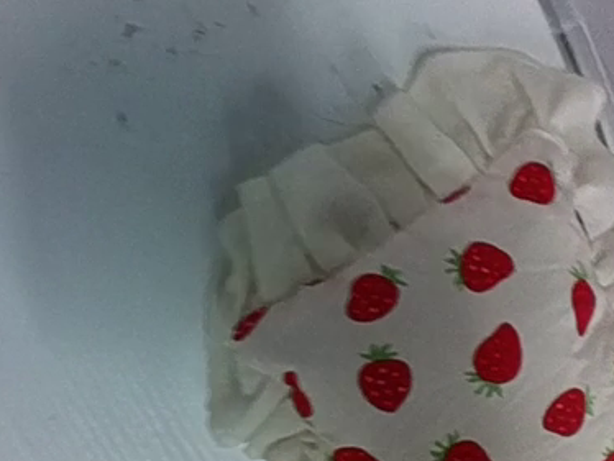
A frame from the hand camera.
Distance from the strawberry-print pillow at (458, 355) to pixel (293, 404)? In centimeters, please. 6.0
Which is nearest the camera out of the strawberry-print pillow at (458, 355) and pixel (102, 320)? strawberry-print pillow at (458, 355)
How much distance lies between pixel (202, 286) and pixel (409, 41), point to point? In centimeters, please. 12.2
